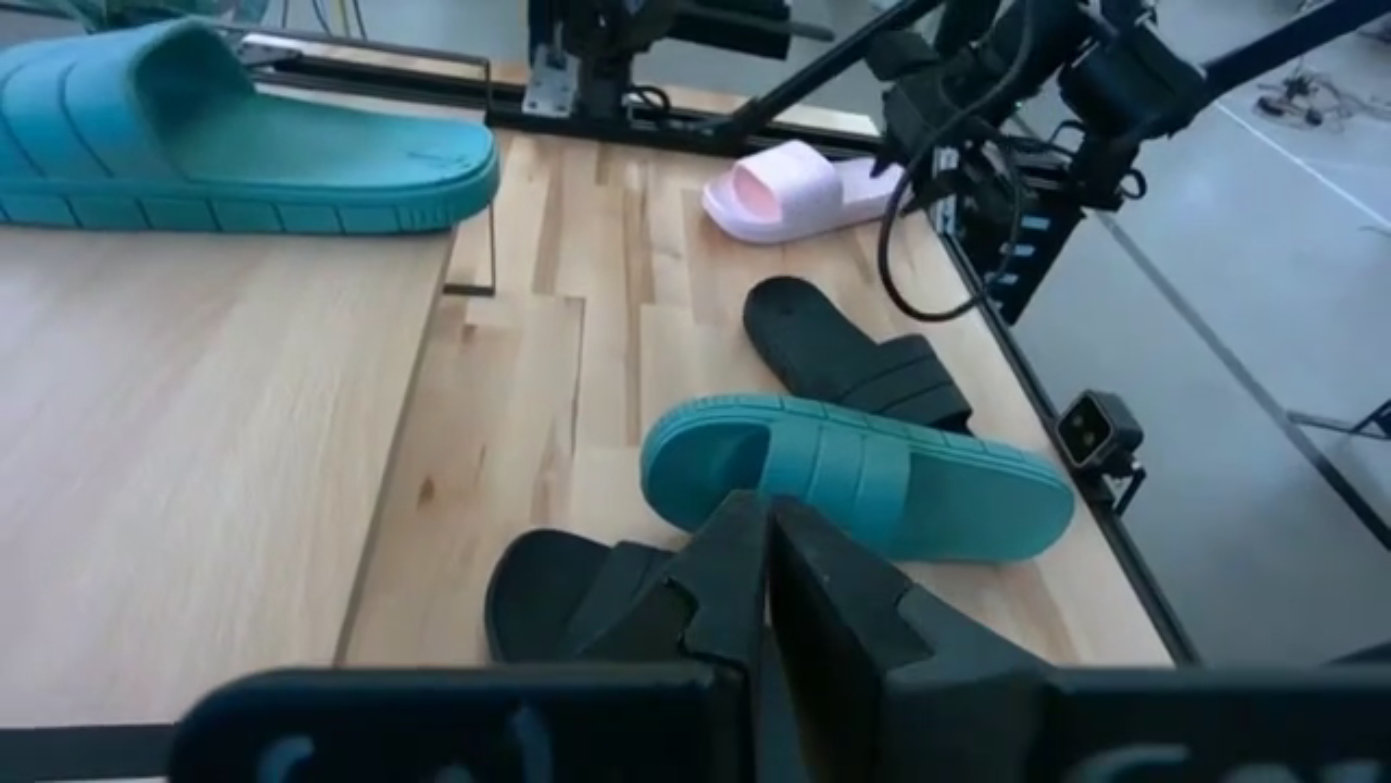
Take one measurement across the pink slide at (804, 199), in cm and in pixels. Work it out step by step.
Real span: about 9.1 cm
Edge pixels: (790, 141), (813, 234)
Span in pixels = sqrt((813 - 790)^2 + (234 - 141)^2) = 96 px
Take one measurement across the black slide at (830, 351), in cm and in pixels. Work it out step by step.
Real span: about 19.2 cm
Edge pixels: (743, 310), (968, 418)
Span in pixels = sqrt((968 - 743)^2 + (418 - 310)^2) = 250 px
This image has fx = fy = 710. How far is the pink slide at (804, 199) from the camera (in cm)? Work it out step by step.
Depth = focal length * real span / span in pixels = 710 * 9.1 / 96 = 67.3 cm
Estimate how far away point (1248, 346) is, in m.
2.26
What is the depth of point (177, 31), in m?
0.30
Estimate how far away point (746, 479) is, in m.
0.37
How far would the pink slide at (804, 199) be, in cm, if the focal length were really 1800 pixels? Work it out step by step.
Depth = focal length * real span / span in pixels = 1800 * 9.1 / 96 = 170.6 cm
